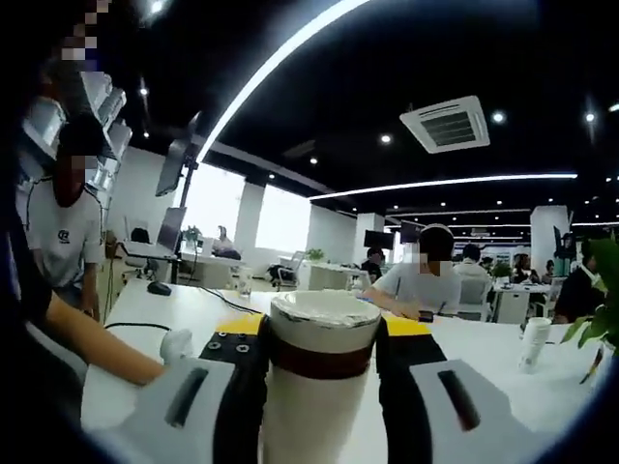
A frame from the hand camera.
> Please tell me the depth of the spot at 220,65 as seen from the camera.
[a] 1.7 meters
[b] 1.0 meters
[a]
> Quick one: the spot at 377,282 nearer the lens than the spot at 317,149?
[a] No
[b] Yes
[b]
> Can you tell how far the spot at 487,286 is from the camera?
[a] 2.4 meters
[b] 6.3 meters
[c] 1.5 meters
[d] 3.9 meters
[c]
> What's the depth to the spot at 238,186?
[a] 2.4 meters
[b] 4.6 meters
[b]
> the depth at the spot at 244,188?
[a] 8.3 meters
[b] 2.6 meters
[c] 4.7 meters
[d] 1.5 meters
[c]
